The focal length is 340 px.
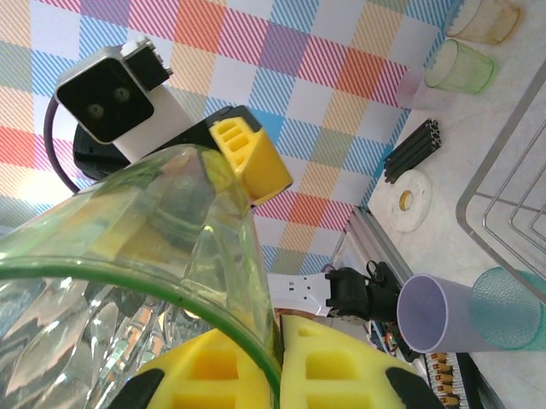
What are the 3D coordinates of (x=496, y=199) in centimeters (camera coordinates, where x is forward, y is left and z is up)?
(44.3, -30.4, 0.8)

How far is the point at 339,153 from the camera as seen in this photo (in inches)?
31.68

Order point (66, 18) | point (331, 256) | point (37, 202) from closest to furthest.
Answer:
point (66, 18) < point (37, 202) < point (331, 256)

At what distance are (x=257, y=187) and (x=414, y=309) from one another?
0.347 metres

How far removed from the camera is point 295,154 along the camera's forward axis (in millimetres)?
795

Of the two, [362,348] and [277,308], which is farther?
[277,308]

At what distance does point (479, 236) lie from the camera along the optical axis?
0.468m

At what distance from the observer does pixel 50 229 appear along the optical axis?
0.062 metres

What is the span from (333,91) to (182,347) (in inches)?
29.06

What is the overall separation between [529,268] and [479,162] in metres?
0.185

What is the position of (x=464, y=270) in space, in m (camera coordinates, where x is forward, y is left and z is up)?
(0.490, -0.288, -0.096)

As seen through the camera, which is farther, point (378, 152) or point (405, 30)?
point (378, 152)

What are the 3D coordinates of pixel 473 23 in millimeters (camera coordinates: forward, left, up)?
(472, -290, 260)

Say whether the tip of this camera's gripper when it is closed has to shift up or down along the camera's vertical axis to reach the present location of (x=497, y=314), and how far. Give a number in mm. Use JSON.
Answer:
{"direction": "down", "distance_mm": 73}

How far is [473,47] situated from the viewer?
55.1 cm

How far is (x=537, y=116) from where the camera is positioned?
42.8 cm

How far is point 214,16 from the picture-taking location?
646mm

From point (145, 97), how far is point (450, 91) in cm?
56.0

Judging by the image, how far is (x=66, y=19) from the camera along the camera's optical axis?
628mm

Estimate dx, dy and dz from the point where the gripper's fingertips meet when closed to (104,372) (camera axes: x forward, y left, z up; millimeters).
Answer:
(28, 61, -26)

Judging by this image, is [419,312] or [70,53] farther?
[70,53]

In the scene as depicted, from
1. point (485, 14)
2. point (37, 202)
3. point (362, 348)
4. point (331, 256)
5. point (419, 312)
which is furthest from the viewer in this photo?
point (331, 256)

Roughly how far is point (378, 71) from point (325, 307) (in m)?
0.511

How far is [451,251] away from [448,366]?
0.550 ft

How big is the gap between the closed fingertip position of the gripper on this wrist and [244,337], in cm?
3.2

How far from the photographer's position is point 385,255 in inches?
27.07

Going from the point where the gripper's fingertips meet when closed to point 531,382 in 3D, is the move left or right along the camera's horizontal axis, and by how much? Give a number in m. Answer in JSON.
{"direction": "right", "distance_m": 0.290}
